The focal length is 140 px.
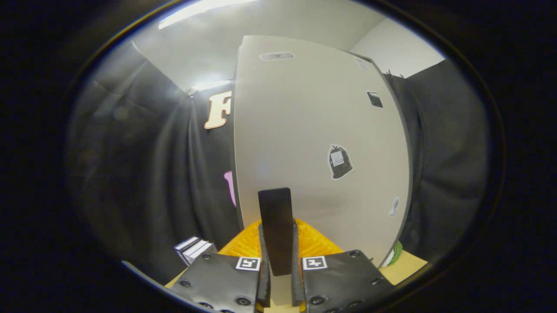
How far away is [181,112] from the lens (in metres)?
0.695

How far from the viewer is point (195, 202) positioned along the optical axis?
661 millimetres

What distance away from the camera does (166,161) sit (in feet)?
1.882

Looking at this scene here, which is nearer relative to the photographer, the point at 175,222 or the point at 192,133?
the point at 175,222

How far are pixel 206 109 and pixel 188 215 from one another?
749 mm

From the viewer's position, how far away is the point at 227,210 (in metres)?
0.636

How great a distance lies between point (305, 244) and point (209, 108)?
3.063 ft

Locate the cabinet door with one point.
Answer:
(313,143)

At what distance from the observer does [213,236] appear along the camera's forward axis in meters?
0.622

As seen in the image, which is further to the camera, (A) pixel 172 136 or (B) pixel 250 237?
(A) pixel 172 136

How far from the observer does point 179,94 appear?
64.2cm

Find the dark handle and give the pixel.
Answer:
[275,226]

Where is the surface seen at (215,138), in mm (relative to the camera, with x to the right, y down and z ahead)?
(-364, -147, 705)

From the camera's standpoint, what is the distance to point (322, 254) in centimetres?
8.0

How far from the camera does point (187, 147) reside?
0.739 meters

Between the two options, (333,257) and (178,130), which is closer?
(333,257)

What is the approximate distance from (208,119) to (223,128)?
5.33 inches

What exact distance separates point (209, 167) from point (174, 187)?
25.6 centimetres

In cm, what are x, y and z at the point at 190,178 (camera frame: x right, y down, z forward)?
(-52.6, 10.4, 68.7)
